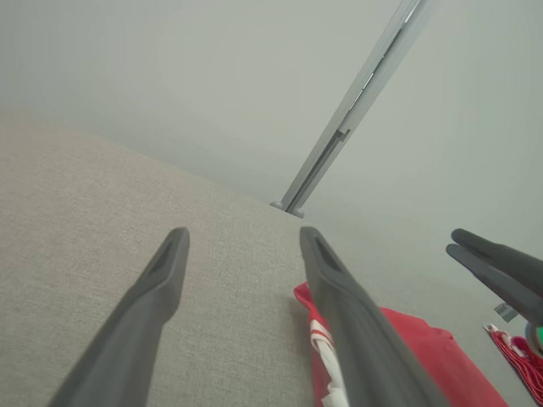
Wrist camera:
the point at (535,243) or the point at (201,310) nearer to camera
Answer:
the point at (201,310)
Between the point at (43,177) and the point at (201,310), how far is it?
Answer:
~8.7 in
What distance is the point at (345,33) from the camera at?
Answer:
~22.7 in
